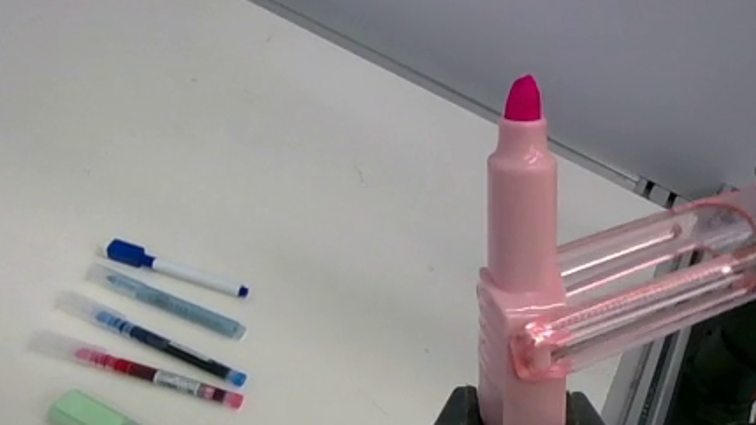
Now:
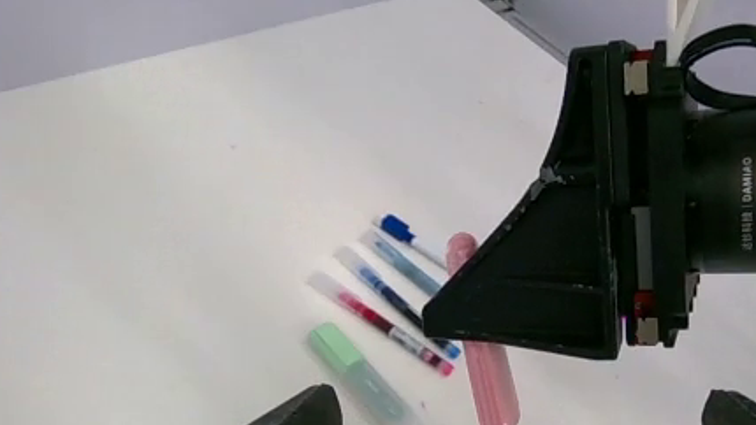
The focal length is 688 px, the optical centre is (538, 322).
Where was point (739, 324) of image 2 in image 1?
hidden
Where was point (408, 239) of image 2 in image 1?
[147, 263]
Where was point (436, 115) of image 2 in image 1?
[144, 106]
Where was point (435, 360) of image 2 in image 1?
[218, 395]
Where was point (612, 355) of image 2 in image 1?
moved
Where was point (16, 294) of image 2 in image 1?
out of view
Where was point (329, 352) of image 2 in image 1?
out of view
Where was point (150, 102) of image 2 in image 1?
out of view
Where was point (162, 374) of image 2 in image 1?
out of view
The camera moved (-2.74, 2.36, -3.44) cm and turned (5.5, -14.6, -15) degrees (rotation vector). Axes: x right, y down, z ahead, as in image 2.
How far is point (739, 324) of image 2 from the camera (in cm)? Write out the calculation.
Same point in image 1: hidden, so can't triangulate
Estimated depth ≈ 67.0 cm
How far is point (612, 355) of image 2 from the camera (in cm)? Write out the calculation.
Same point in image 1: it moved, so can't triangulate
Estimated depth ≈ 23.7 cm
